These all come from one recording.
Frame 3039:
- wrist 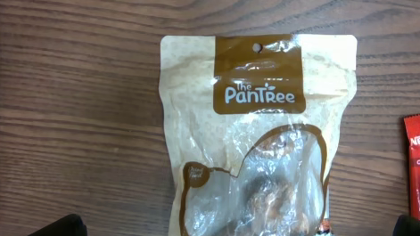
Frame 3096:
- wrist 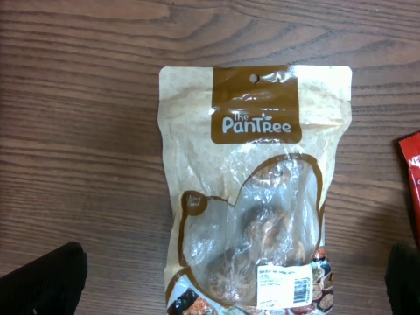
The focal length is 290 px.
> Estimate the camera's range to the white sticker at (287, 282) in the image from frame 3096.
roughly 23 cm
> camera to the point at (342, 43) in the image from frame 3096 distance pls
roughly 23 cm
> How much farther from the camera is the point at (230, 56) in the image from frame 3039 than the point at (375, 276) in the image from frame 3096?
14 cm
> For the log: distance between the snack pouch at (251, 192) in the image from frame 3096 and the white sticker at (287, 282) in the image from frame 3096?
roughly 8 cm
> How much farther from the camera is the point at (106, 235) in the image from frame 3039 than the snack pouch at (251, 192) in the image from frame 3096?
4 cm
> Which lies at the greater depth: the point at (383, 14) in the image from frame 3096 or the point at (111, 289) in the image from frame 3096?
the point at (111, 289) in the image from frame 3096
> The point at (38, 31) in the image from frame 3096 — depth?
roughly 23 cm
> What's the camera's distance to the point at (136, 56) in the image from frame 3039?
roughly 24 cm
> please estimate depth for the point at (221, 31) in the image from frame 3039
roughly 23 cm
